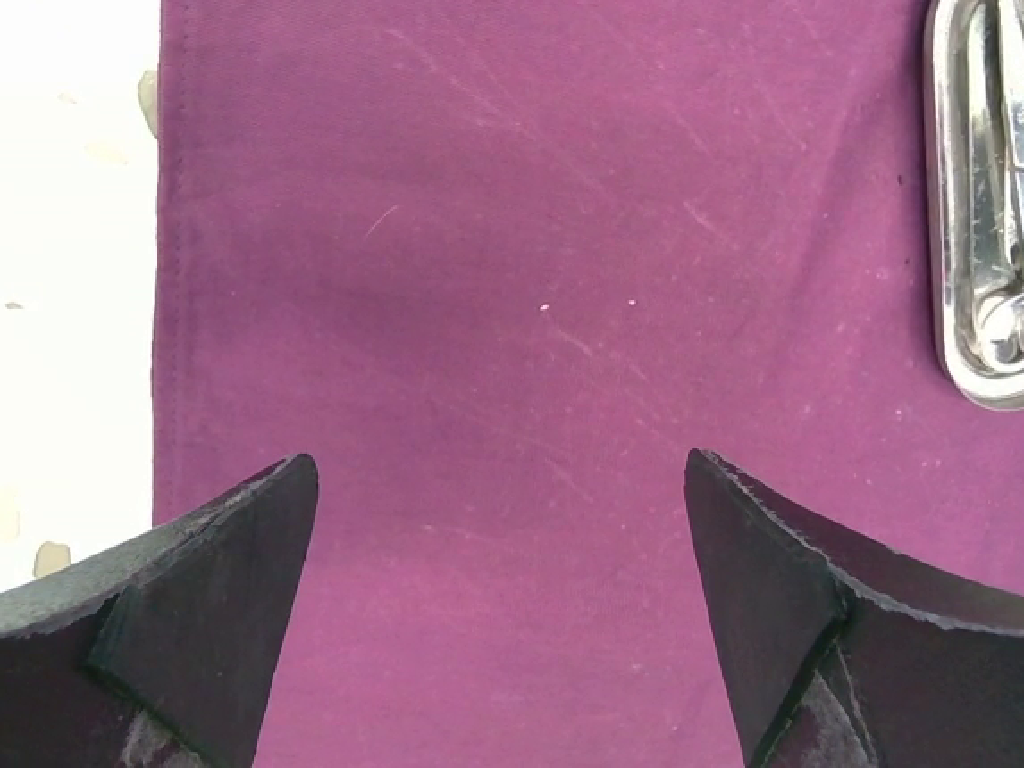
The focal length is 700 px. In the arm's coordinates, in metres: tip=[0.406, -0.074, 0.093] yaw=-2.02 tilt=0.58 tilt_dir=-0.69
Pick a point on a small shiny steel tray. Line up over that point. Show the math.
Small shiny steel tray: pixel (1012, 31)
Where the gripper would land: (475, 358)
Offset right in the image ≈ 0.168 m
Offset up in the image ≈ 0.100 m
Image right, in the arm's axes = (cos(yaw), sin(yaw)) = (cos(-2.02), sin(-2.02)) = (-0.434, -0.901)
Image up, in the arm's axes = (-sin(yaw), cos(yaw)) = (0.901, -0.434)
Move = offset right × image right + offset up × image up = 0.168 × (-0.434, -0.901) + 0.100 × (0.901, -0.434) = (0.017, -0.195) m
Target = tip + move = (0.406, -0.074) + (0.017, -0.195) = (0.423, -0.269) m
Length of the move = √(0.017² + (-0.195)²) = 0.196 m
Lined up to begin with (within 0.02 m)? 0.196 ≥ 0.02, so no
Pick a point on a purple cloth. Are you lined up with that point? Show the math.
Purple cloth: pixel (542, 200)
Where the gripper would land: (475, 358)
Offset right in the image ≈ 0.020 m
Offset up in the image ≈ 0.048 m
Image right, in the arm's axes = (cos(yaw), sin(yaw)) = (cos(-2.02), sin(-2.02)) = (-0.434, -0.901)
Image up, in the arm's axes = (-sin(yaw), cos(yaw)) = (0.901, -0.434)
Move = offset right × image right + offset up × image up = 0.020 × (-0.434, -0.901) + 0.048 × (0.901, -0.434) = (0.035, -0.039) m
Target = tip + move = (0.406, -0.074) + (0.035, -0.039) = (0.441, -0.113) m
Length of the move = √(0.035² + (-0.039)²) = 0.052 m
Lined up (within 0.02 m)? 0.052 ≥ 0.02, so no
